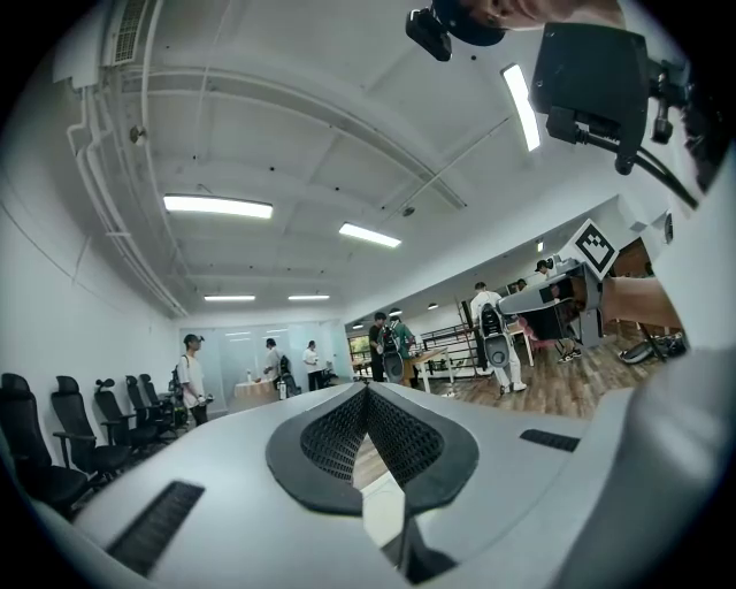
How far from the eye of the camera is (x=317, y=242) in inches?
154.78

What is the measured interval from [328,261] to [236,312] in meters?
3.220

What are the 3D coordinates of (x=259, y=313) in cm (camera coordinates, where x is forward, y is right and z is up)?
(496.5, -340.0, -49.2)

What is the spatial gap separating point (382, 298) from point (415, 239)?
186.5 centimetres

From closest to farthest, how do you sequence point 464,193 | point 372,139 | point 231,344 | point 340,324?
point 372,139
point 464,193
point 231,344
point 340,324

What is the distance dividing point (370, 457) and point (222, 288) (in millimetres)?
5567

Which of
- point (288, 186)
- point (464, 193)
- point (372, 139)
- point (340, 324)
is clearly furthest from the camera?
point (340, 324)

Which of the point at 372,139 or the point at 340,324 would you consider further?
the point at 340,324

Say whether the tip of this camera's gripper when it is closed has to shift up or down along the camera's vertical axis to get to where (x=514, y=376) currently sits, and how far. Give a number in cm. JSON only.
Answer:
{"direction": "down", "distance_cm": 111.4}

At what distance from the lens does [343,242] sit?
13.635ft

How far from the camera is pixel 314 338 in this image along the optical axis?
581.4 cm

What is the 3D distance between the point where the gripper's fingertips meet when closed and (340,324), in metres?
6.402

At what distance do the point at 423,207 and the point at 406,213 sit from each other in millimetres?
1253

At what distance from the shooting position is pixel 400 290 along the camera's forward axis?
4.462m

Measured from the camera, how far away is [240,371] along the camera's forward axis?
13.483 ft

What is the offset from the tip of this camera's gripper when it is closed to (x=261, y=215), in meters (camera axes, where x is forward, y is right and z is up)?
(1.623, -1.235, 1.008)

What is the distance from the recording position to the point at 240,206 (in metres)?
1.521

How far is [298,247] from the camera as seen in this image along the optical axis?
395.8 centimetres

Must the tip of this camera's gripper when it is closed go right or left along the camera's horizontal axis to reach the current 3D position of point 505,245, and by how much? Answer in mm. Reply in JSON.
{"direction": "right", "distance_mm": 2461}

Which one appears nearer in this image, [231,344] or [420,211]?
[420,211]

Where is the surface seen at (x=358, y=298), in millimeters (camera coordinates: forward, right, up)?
(5832, -315, -24)

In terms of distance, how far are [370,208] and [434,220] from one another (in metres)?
1.566

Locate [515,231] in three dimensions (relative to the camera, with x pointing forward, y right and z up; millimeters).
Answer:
(2427, 2616, 1170)

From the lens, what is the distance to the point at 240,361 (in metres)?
4.195

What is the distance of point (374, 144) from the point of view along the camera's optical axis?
1.756 metres

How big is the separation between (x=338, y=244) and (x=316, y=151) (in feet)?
7.922
